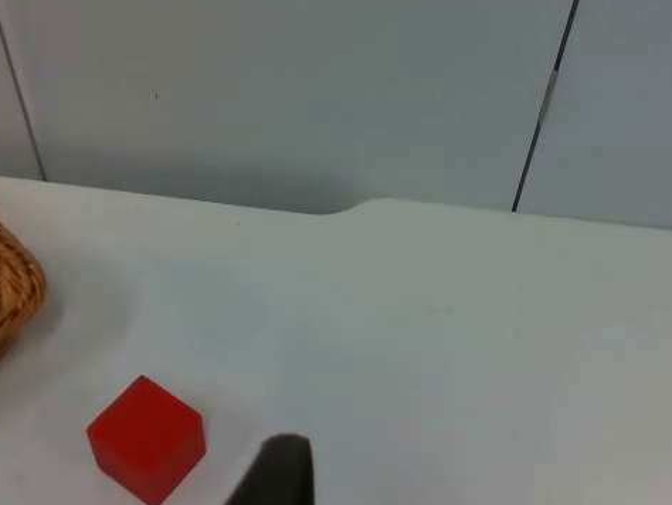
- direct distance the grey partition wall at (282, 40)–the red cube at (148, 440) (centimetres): 28.8
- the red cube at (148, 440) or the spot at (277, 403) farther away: spot at (277, 403)
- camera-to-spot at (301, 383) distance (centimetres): 59.7
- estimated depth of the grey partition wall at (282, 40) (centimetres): 61.1
